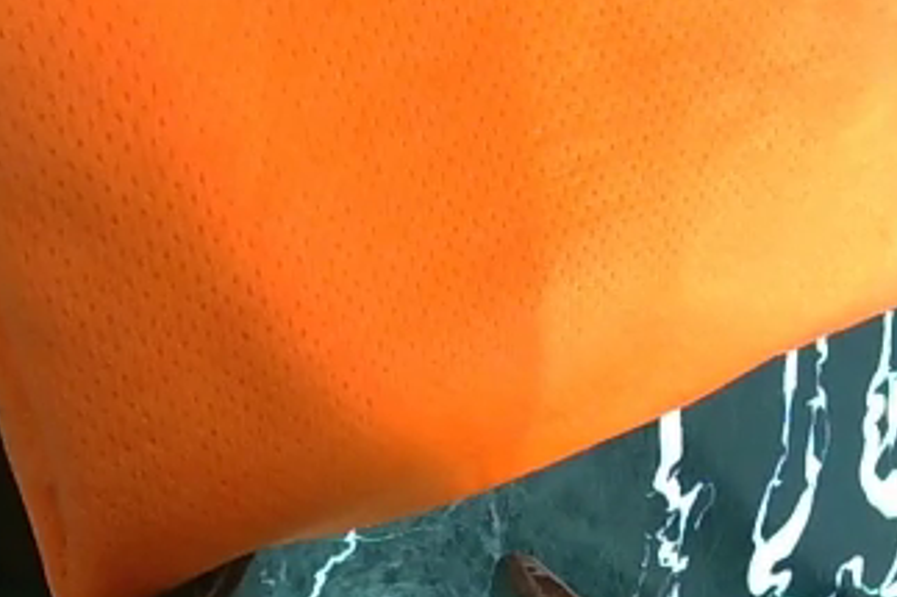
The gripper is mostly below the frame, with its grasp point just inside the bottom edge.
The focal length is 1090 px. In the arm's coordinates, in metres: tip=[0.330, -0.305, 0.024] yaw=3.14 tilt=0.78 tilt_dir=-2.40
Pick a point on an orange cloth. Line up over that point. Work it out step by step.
Orange cloth: pixel (356, 140)
Where the gripper would land: (311, 551)
Gap right in the image ≈ -0.011 m, ignoring height (the point only appears right of the landing spot because of the viewpoint)
Gap up in the image ≈ 0.061 m
Image right, in the arm's axes = (cos(yaw), sin(yaw)) = (cos(3.14), sin(3.14)) = (-1.000, 0.002)
Image up, in the arm's axes = (-sin(yaw), cos(yaw)) = (-0.002, -1.000)
Move = gap right · image right + gap up · image up = -0.011 · (-1.000, 0.002) + 0.061 · (-0.002, -1.000) = (0.011, -0.061) m
Goal = tip + move = (0.330, -0.305) + (0.011, -0.061) = (0.341, -0.366) m
Length of the move = √(0.011² + (-0.061)²) = 0.062 m
Lined up to begin with (within 0.02 m)? 0.062 ≥ 0.02, so no
